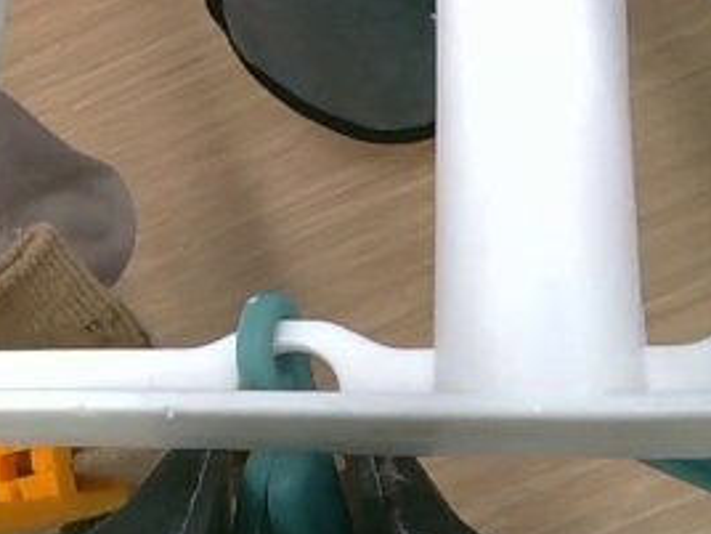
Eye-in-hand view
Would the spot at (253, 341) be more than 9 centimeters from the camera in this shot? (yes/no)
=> yes
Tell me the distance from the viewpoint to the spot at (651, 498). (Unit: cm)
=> It's roughly 48.5 centimeters from the lens.
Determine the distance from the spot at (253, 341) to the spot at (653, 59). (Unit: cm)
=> 50.9 centimeters
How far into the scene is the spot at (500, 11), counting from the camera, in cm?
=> It's 12.9 centimeters away.
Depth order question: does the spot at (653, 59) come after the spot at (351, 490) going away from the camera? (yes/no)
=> yes
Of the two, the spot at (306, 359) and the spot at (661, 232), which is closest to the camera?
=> The spot at (306, 359) is nearer.
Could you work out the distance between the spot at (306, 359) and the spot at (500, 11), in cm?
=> My estimate is 4.9 centimeters.
